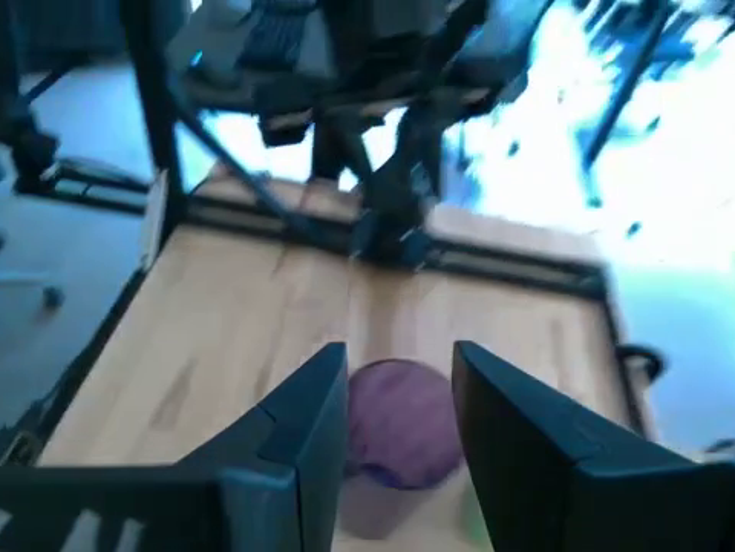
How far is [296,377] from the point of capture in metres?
0.083

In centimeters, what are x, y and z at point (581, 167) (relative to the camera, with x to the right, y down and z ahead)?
(120.3, -60.8, 280.7)

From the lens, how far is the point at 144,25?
1.947ft

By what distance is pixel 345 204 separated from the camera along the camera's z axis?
0.934 m

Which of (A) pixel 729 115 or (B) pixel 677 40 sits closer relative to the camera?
(B) pixel 677 40

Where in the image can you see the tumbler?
(398, 422)

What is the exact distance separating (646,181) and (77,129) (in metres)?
3.089

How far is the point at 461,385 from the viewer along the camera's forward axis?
0.101 meters

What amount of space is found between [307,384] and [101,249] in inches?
78.97

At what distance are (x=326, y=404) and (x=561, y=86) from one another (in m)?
3.811

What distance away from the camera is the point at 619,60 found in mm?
3062

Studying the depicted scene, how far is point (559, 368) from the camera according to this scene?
74.4 cm

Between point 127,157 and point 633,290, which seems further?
point 127,157

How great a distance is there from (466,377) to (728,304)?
2.638 metres

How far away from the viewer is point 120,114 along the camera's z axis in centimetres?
265.0

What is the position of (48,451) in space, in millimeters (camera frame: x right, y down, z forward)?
(-371, 204, 564)

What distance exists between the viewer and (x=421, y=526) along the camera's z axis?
42.6 centimetres

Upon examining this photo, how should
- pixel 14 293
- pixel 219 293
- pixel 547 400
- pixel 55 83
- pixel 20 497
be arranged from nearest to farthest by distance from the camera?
pixel 20 497, pixel 547 400, pixel 219 293, pixel 14 293, pixel 55 83
